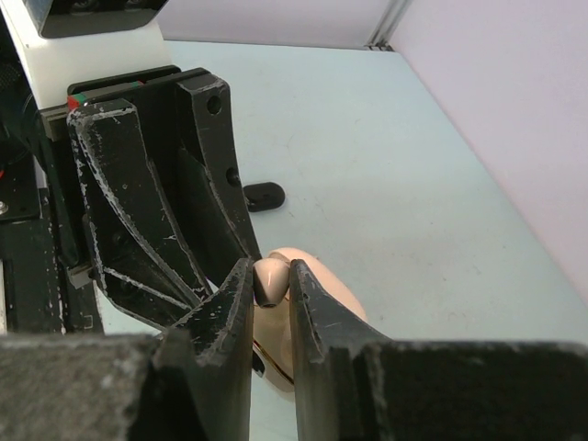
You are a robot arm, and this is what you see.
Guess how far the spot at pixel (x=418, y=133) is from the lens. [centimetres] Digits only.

76.4

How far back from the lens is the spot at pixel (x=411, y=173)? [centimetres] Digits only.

69.2

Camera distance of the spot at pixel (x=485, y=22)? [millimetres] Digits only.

741

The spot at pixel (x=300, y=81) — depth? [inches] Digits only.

28.7

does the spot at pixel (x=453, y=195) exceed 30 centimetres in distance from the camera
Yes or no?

Yes.

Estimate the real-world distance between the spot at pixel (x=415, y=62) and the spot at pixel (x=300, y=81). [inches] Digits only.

12.5

